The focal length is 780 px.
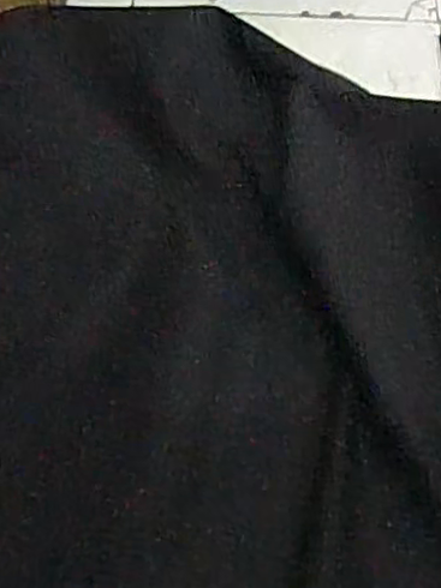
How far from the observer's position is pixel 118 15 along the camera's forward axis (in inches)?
34.20

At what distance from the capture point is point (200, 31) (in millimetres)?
879

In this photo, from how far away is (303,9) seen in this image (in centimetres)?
96.7

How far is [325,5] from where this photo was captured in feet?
3.200

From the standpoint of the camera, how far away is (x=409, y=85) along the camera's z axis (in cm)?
87.6

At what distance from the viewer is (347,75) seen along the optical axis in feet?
2.903

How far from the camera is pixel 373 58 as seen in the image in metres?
0.904

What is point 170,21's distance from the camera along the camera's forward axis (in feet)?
2.877

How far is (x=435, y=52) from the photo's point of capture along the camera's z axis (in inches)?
35.84
